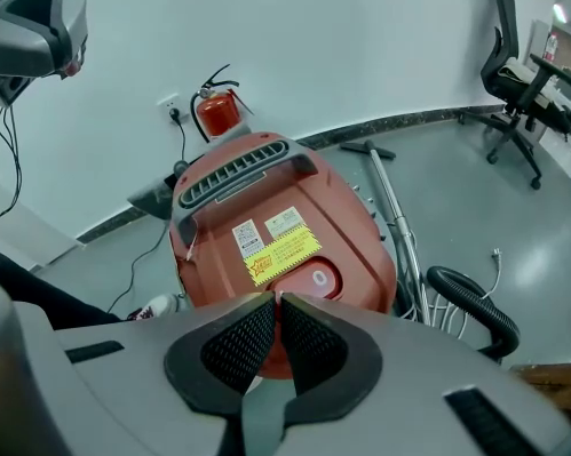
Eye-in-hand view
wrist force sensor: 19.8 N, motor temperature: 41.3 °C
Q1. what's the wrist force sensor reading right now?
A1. 19.8 N

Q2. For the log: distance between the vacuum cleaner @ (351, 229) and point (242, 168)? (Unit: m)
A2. About 0.109 metres

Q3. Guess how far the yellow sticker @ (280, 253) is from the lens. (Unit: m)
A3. About 0.141 metres

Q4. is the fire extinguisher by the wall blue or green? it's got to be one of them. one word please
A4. red

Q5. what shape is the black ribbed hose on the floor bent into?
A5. a curved arc

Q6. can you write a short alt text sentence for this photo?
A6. a gripper reaches toward a reddish vacuum cleaner on a grey floor near a white wall.

